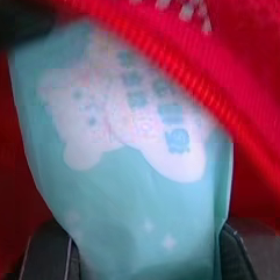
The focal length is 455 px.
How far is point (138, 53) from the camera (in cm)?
7.8
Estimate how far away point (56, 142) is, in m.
0.07
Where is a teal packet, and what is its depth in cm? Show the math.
Pixel: (124, 141)
Edges: (59, 223), (232, 180)
Size in pixels = sqrt((232 - 59)^2 + (223 - 180)^2) = 178 px
Actual size: about 3.0 cm
Distance = focal length * actual size / size in pixels = 455 * 3.0 / 178 = 7.7 cm
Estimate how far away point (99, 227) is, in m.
0.07
